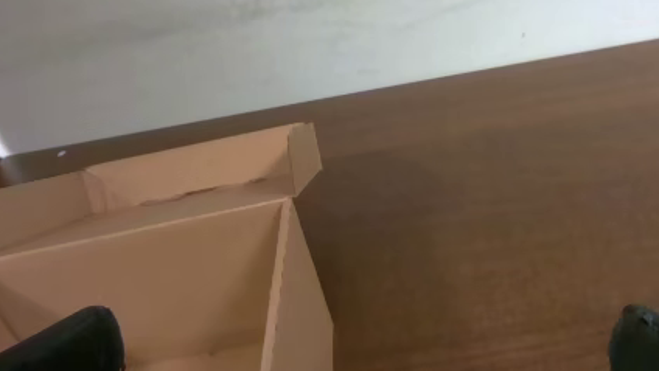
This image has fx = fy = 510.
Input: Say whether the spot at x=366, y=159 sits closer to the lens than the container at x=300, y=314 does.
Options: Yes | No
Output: No
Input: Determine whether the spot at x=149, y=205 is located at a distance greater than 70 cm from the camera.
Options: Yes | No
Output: No
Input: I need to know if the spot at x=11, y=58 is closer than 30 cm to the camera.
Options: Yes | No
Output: No
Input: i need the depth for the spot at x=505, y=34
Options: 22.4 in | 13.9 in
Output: 22.4 in
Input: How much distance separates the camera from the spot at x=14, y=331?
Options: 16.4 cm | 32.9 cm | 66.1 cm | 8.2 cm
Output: 32.9 cm
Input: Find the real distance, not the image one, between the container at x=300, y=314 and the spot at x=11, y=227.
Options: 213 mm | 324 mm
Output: 213 mm
